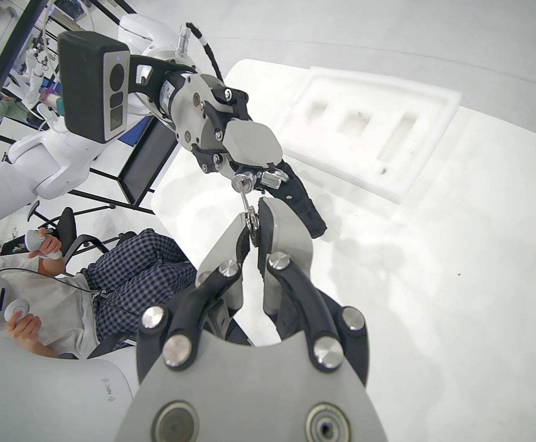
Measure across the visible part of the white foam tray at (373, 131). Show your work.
True size ≈ 21.6 cm
Opposite edges: (340, 177), (384, 76)
Apparent size = √((384 - 340)² + (177 - 76)²) = 110 px
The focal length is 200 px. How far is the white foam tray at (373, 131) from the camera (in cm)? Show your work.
Distance from the camera = focal length × true size / apparent size = 200 × 21.6 / 110 = 39.3 cm
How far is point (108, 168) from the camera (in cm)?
222.9
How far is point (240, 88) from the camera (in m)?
0.615
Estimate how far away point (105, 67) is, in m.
0.120
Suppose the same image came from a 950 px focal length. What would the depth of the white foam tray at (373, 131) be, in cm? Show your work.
Distance from the camera = focal length × true size / apparent size = 950 × 21.6 / 110 = 186.5 cm
